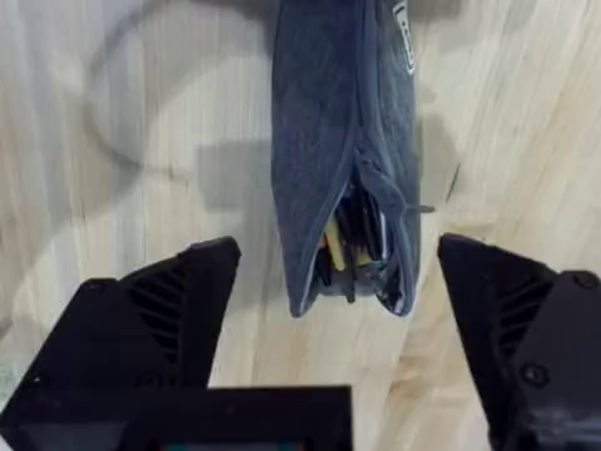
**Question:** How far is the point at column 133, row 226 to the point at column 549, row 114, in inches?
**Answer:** 12.7 inches

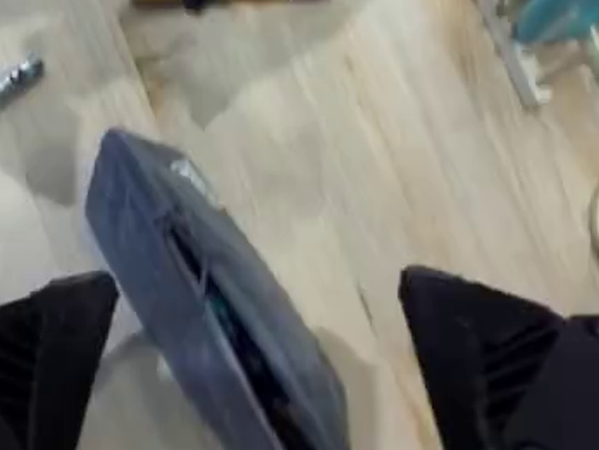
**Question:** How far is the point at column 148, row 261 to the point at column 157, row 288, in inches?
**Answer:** 0.7 inches

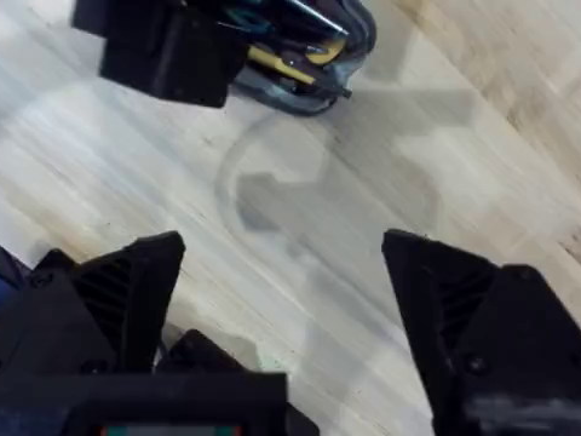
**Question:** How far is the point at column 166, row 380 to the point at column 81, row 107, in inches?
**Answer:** 16.0 inches

